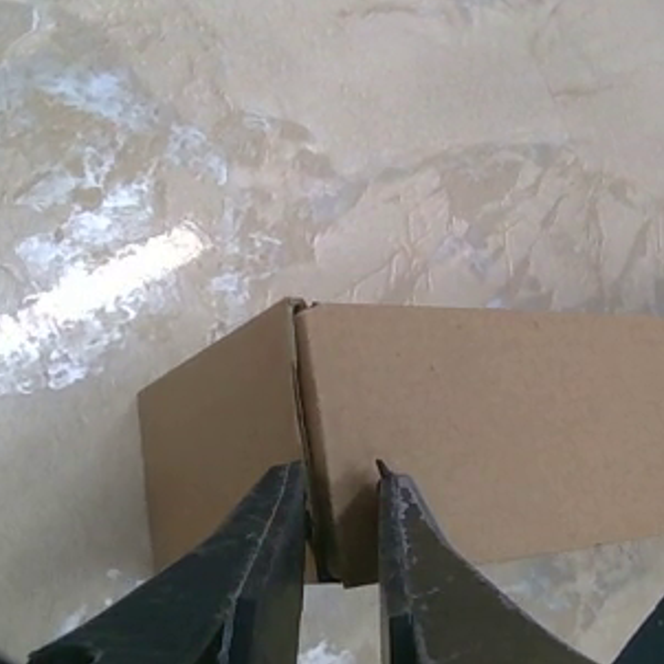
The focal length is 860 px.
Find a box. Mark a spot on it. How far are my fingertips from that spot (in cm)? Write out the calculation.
Where the fingertips would meet: pixel (340, 492), depth ≈ 14.8 cm
Box: pixel (552, 432), depth ≈ 17.6 cm
Forward = object depth − fingertip depth = 17.6 − 14.8 = 2.8 cm
Right of the fingertips ≈ 4.2 cm
Down from the fingertips ≈ -0.8 cm
Total distance = √(forward² + right² + down²) = √(2.8² + 4.2² + (-0.8)²) = 5.1 cm
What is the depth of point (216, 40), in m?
0.264
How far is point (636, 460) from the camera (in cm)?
18.7
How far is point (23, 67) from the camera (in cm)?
23.0
